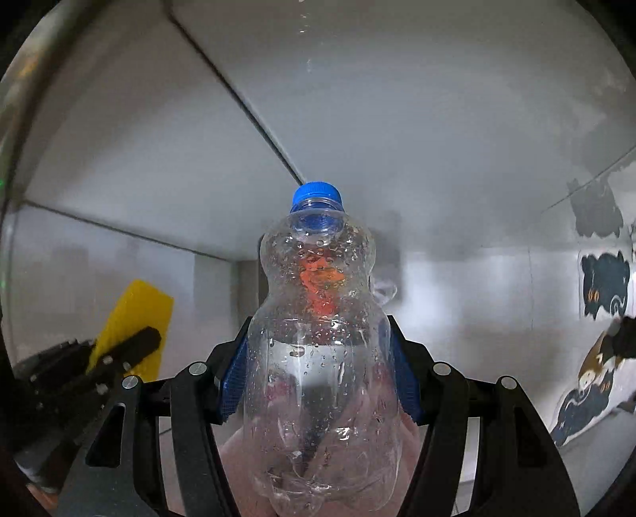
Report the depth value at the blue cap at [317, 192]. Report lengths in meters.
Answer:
about 0.127 meters
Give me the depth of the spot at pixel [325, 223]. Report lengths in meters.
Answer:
about 0.117 meters
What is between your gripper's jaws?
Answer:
A clear plastic bottle is between the jaws.
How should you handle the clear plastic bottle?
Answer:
Grip it gently around its body, since the thin plastic can crumple and its surface looks wet.
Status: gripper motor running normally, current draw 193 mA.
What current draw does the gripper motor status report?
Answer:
193 mA
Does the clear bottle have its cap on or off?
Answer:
The bottle has its cap on.
